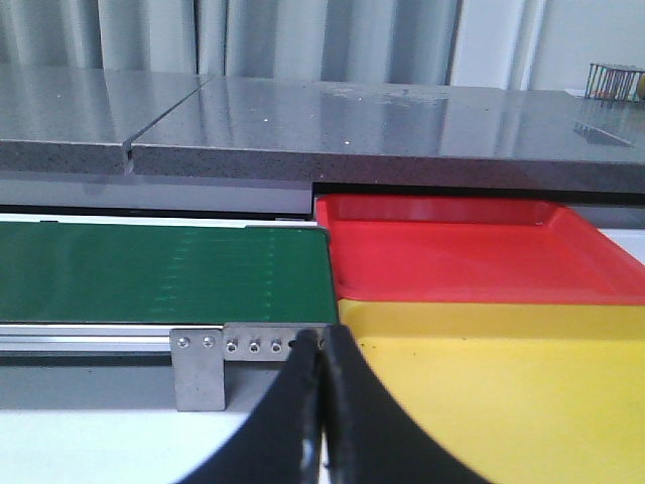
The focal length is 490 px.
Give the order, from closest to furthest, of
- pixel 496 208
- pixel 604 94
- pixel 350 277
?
pixel 350 277 < pixel 496 208 < pixel 604 94

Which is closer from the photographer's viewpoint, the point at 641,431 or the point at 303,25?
the point at 641,431

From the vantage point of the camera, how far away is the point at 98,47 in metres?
1.15

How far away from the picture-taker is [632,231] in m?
0.65

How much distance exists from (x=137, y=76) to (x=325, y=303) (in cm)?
88.8

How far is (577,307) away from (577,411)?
0.10m

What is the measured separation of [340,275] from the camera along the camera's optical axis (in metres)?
0.51

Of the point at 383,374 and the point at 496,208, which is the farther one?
the point at 496,208

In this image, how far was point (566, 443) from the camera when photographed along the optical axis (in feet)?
1.08

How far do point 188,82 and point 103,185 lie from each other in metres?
0.46

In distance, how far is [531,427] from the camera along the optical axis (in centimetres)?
34.1

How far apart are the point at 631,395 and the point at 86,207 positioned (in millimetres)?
613

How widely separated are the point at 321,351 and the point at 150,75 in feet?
3.62

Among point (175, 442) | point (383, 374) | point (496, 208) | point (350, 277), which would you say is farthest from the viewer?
point (496, 208)

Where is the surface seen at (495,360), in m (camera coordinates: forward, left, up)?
(0.403, -0.142, -0.105)

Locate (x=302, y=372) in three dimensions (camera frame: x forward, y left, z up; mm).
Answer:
(90, 3, -26)

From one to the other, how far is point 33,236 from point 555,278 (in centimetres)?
50.5

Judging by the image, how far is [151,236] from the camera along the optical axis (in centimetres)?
43.2

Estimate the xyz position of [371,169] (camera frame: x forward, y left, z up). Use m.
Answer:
(0.607, -0.064, 0.074)

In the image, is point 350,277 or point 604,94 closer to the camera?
point 350,277

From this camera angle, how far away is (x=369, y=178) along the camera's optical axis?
612 millimetres

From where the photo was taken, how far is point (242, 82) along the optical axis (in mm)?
1068

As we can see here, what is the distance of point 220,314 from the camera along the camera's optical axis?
333 millimetres
